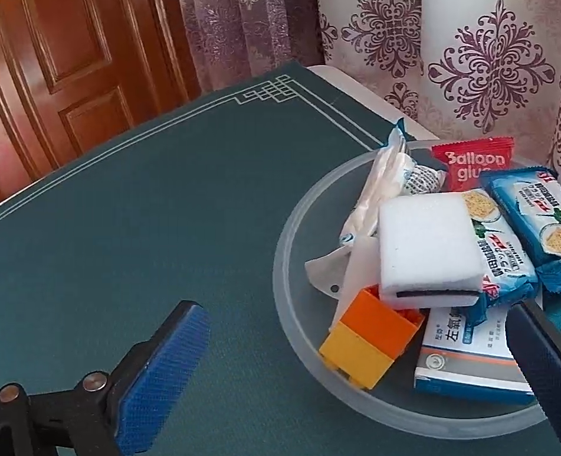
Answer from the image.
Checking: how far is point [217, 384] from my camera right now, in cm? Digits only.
21.5

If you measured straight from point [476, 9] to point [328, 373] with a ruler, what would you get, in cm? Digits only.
29.5

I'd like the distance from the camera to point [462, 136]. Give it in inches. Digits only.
12.7

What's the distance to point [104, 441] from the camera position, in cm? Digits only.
5.8

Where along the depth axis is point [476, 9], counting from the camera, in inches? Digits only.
9.1

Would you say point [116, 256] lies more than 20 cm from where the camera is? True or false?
True

